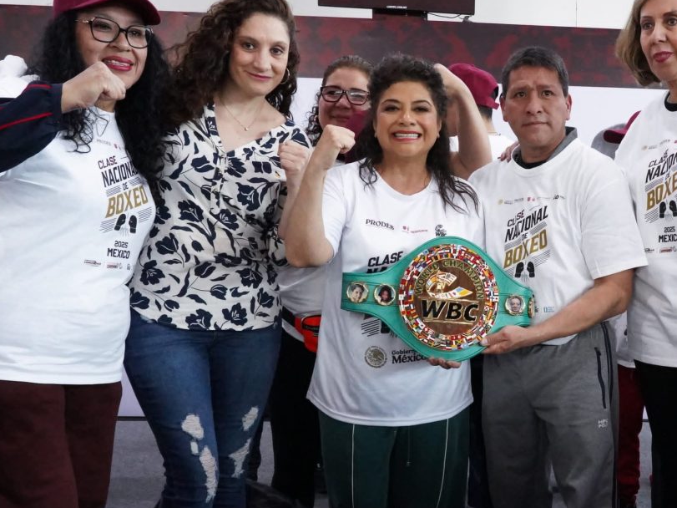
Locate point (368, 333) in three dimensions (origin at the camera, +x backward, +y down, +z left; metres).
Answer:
(-2.09, 0.21, -0.08)

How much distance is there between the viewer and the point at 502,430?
2199mm

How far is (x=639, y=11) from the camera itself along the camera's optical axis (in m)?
2.22

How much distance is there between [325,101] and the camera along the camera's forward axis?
9.12 ft

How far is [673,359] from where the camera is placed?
2.04 meters

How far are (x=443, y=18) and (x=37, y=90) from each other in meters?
3.98

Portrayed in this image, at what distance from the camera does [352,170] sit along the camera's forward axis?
7.15 feet

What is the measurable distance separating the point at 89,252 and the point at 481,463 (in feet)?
6.34

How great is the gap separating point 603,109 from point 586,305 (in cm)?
334

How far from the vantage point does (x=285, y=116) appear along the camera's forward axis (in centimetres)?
227

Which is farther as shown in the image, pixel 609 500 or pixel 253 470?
pixel 253 470

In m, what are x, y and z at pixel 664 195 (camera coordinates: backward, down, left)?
(-2.07, -0.15, -0.85)

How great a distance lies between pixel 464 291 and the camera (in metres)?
2.06

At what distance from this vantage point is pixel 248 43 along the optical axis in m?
2.10

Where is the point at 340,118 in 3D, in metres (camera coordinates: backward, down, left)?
(-2.77, -0.47, -0.01)

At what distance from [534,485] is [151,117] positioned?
1424 millimetres

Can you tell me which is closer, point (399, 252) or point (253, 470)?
point (399, 252)

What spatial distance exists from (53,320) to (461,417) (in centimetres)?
105

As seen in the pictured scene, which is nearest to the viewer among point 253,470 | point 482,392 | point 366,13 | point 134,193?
point 134,193

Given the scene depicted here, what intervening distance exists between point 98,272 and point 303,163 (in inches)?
22.2

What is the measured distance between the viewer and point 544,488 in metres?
2.25

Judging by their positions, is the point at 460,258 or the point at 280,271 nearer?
the point at 460,258

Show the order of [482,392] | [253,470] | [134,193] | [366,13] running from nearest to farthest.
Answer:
[134,193] < [482,392] < [253,470] < [366,13]
